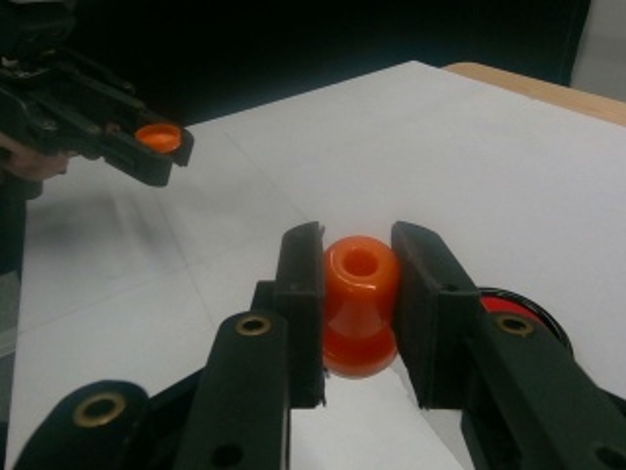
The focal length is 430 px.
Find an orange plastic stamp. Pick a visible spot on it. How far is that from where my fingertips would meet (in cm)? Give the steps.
Where the fingertips would meet: at (353, 259), depth ≈ 11.2 cm
Orange plastic stamp: at (358, 259), depth ≈ 9.5 cm
Ahead = object depth - fingertip depth = 9.5 - 11.2 = -1.7 cm
Right of the fingertips ≈ 0.0 cm
Down from the fingertips ≈ -0.1 cm
Distance = √(ahead² + right² + down²) = √((-1.7)² + 0.0² + (-0.1)²) = 1.7 cm
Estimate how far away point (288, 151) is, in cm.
41.0
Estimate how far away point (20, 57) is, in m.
0.24
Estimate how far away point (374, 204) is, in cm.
32.3
